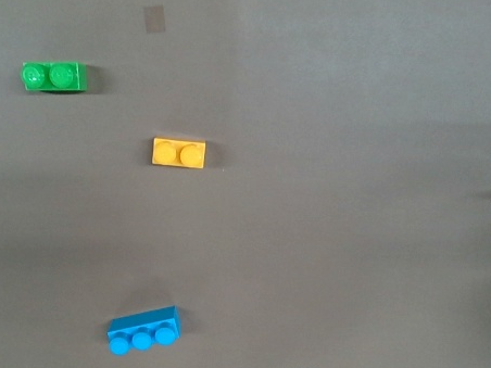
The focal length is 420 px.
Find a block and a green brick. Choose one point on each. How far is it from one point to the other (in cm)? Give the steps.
Block: at (159, 326), depth ≈ 56.9 cm
Green brick: at (42, 76), depth ≈ 46.9 cm
Gap across the image ≈ 32.7 cm
Depth gap = 56.9 - 46.9 = 10.0 cm
Total distance = √(gap across the image² + depth gap²) = √(32.7² + 10.0²) = 34.2 cm
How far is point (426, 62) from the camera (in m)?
0.522
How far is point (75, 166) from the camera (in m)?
0.547
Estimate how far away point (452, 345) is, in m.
0.635
